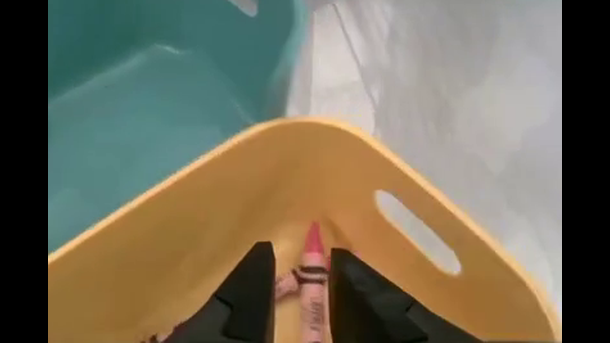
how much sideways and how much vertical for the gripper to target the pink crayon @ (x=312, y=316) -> Slide 0.7 centimeters right and 3.7 centimeters down.
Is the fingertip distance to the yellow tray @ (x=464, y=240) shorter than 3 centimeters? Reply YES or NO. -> NO.
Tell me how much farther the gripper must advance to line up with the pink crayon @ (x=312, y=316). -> It's 2.8 centimeters.
